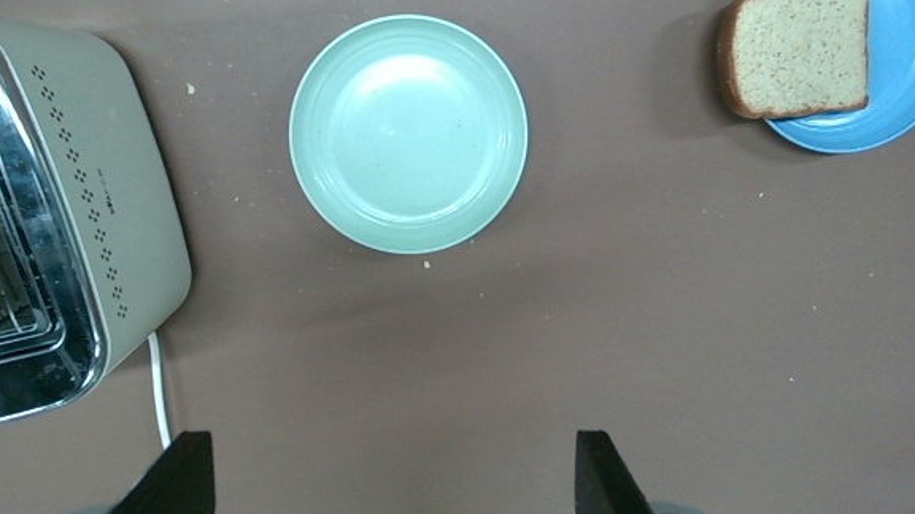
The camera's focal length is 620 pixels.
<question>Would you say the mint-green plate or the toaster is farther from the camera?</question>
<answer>the mint-green plate</answer>
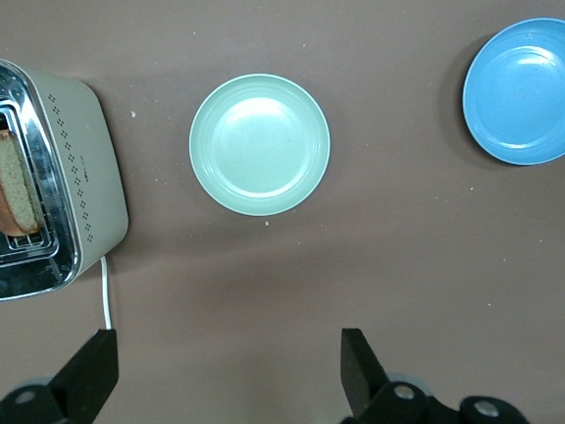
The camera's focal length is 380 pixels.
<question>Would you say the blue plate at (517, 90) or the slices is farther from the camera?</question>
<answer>the blue plate</answer>
